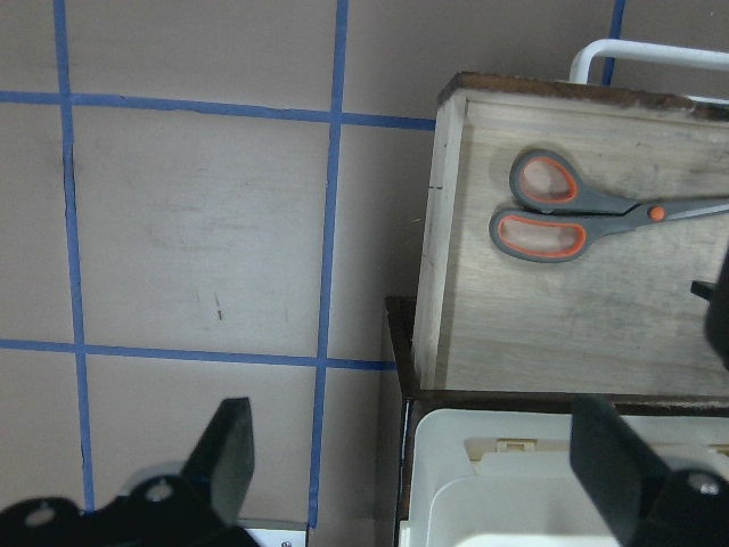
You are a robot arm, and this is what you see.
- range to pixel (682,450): 11.6 in
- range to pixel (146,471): 22.0 in
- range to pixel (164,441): 21.9 in
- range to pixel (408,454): 12.6 in
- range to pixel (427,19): 18.2 in
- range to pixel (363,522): 23.0 in
